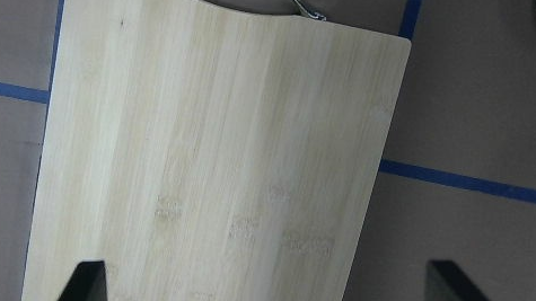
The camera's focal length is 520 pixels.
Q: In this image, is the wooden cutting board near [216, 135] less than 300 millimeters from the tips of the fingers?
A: yes
